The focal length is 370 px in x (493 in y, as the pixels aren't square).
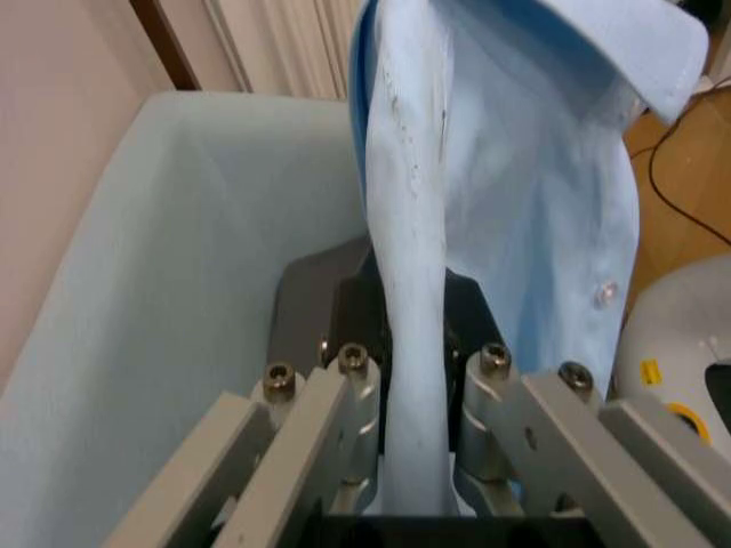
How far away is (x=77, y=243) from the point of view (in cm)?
51.1

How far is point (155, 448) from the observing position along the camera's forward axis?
1.647 ft

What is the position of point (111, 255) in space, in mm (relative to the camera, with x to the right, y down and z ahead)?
(-351, -24, 513)

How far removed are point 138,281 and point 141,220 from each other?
77 millimetres

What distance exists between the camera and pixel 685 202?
3.604ft

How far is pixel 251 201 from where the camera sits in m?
0.755

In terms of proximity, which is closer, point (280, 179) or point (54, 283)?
point (54, 283)

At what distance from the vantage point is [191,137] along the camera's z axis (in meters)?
0.675

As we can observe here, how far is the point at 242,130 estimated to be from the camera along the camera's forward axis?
69.0 cm

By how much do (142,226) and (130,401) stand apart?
0.197 m

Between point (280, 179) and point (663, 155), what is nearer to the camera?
point (280, 179)

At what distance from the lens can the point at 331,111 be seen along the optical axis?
0.711 m

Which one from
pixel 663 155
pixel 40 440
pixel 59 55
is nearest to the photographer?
pixel 40 440

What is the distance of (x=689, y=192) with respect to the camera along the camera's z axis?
1111mm

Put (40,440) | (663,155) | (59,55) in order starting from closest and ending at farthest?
1. (40,440)
2. (59,55)
3. (663,155)

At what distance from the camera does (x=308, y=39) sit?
1.115 m

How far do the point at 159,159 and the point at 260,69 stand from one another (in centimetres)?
64.1

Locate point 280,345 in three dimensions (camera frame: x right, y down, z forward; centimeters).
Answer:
(-17.4, 10.9, 79.3)

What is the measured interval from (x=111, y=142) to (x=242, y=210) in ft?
0.785

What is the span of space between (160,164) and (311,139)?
0.861ft

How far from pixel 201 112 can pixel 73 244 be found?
0.933ft

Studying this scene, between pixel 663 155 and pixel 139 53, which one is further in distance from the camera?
pixel 663 155

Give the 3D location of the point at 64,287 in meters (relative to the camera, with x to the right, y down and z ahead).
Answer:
(-0.387, 0.009, 0.475)
